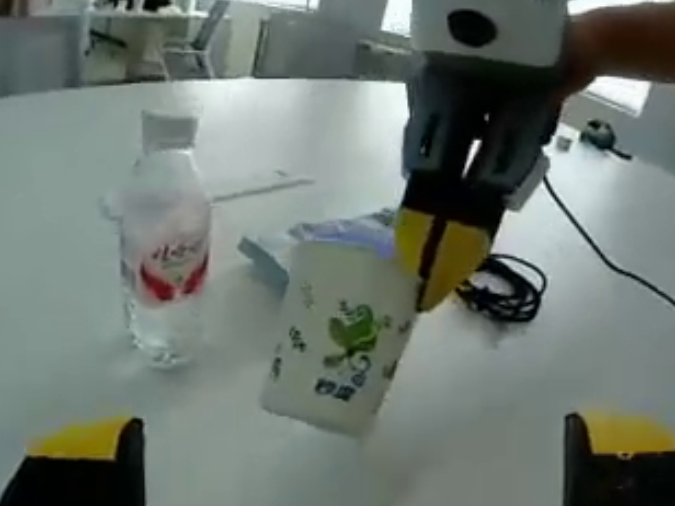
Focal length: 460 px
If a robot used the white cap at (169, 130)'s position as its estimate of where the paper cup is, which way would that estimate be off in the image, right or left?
left
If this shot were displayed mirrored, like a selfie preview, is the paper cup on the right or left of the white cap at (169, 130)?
left
